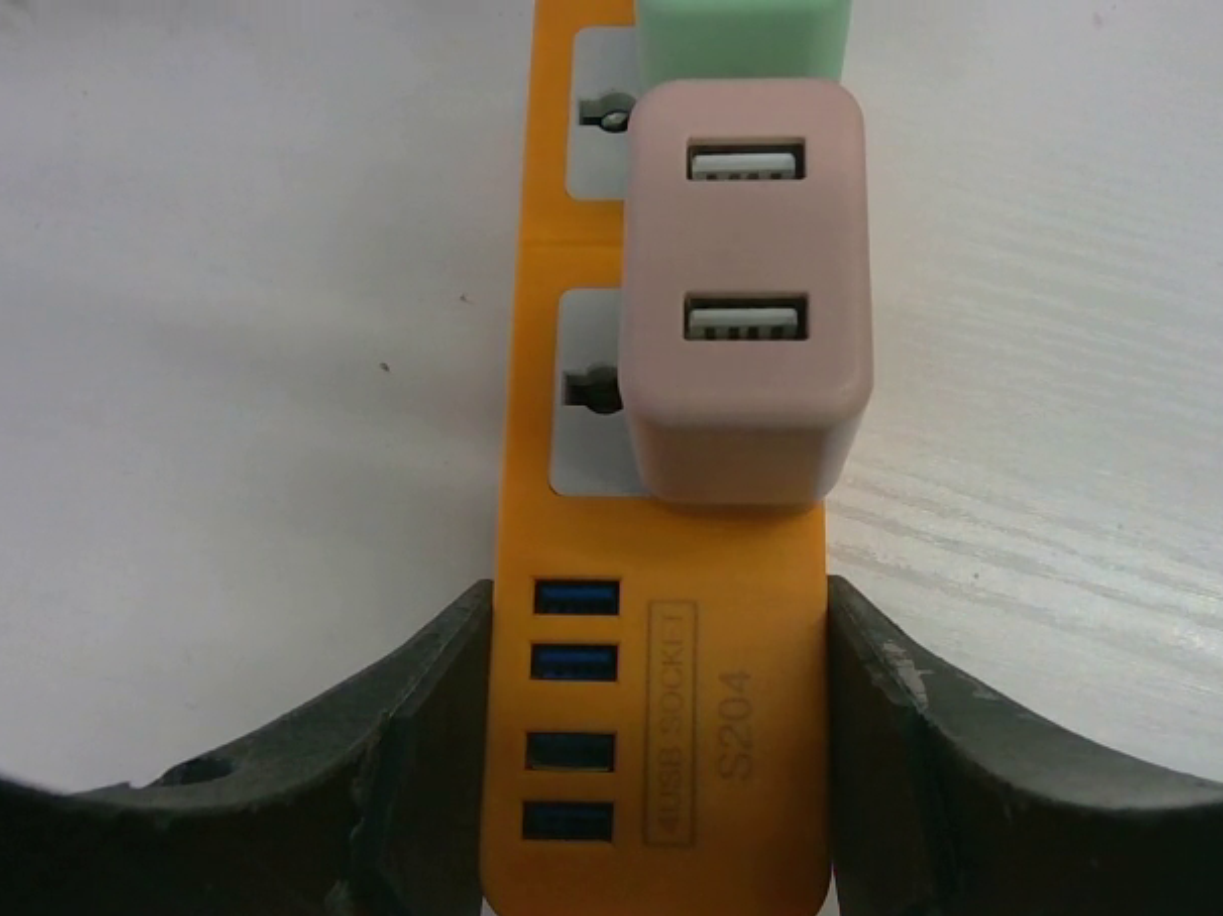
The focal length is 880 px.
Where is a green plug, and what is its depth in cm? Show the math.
Pixel: (727, 49)
Endpoints: (638, 44), (844, 44)
Apparent size = 844 - 638 = 206 px
Real size ~ 2.5 cm
Distance from the camera = focal length * real size / apparent size = 880 * 2.5 / 206 = 10.7 cm
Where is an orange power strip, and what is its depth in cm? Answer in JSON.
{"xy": [656, 676], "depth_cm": 12.3}
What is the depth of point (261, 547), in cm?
16.5
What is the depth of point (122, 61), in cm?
19.4
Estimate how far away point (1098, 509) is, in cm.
15.6
